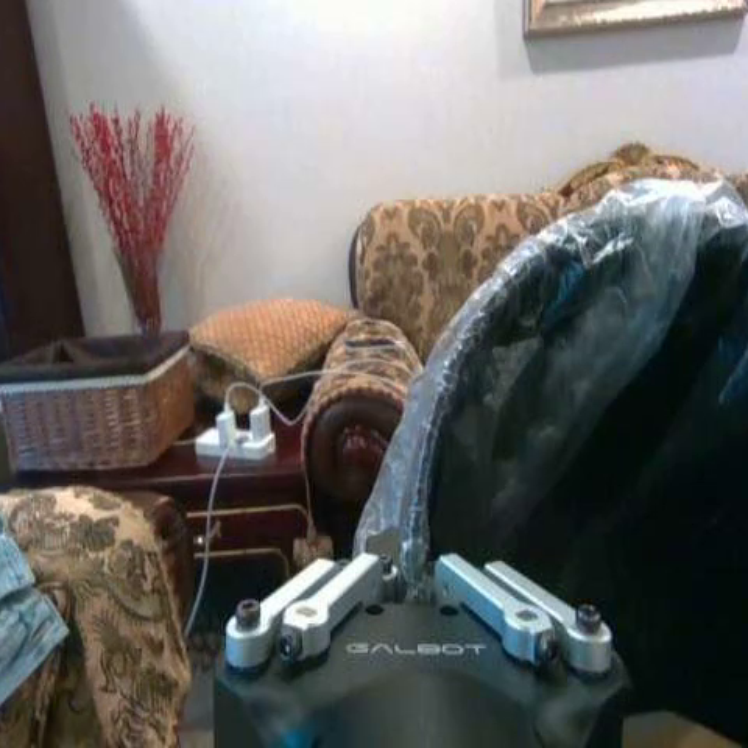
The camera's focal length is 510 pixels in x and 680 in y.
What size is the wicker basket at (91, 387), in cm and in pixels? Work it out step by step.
Actual size: about 38.3 cm
Edges: (89, 338), (96, 467)
Size in the image = sqrt((96 - 89)^2 + (467 - 338)^2) = 129 px
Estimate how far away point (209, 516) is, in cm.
134.8
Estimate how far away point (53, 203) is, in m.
1.96
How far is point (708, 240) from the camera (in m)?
0.24
